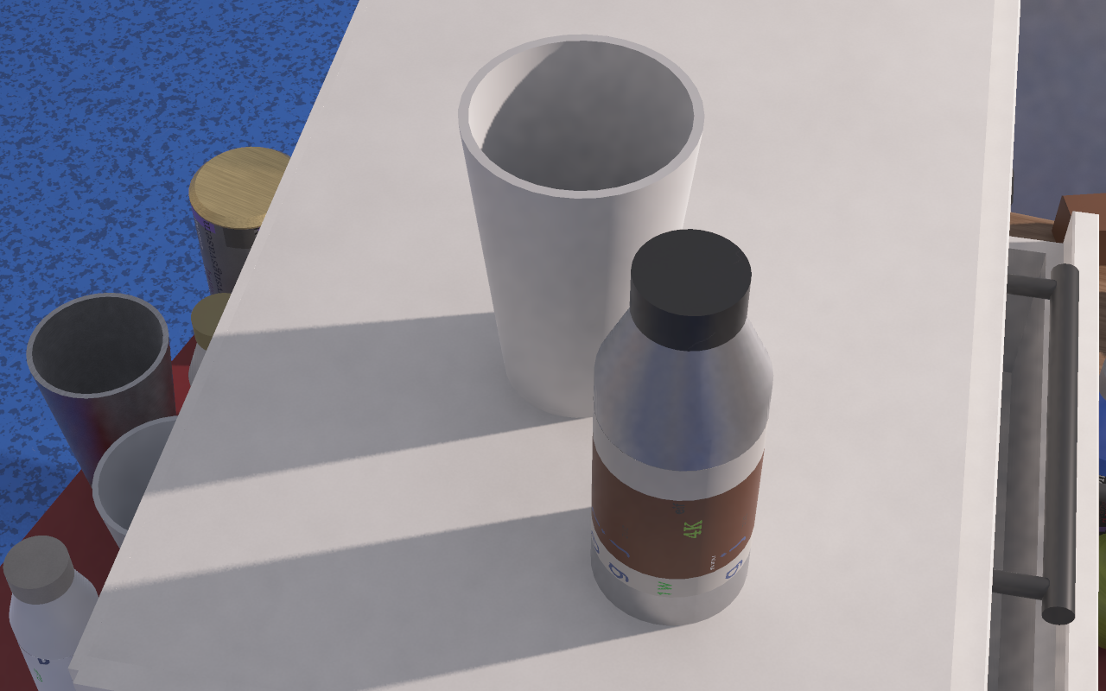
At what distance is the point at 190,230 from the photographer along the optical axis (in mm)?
2364

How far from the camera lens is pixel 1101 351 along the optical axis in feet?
3.562

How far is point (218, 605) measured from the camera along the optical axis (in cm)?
53.1

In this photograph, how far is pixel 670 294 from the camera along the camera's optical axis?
44.2cm

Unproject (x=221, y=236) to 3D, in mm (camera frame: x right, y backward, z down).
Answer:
(-184, -999, -61)

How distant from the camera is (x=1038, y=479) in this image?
0.753 m

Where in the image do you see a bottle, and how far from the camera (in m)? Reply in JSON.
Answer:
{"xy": [679, 433], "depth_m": 0.459}

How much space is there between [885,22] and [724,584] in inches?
11.23

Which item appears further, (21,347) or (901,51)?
(21,347)

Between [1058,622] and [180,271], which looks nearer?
[1058,622]

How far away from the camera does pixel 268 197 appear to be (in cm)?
100.1

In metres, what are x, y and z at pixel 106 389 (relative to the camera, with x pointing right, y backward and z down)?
(-0.251, -1.012, 0.025)

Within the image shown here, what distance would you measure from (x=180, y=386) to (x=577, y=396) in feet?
1.816

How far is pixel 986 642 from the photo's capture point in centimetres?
53.4

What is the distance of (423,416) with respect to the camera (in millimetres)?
578

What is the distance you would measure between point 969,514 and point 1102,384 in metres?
0.379

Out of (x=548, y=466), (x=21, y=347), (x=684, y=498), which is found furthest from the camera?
(x=21, y=347)

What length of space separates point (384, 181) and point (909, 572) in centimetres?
23.9
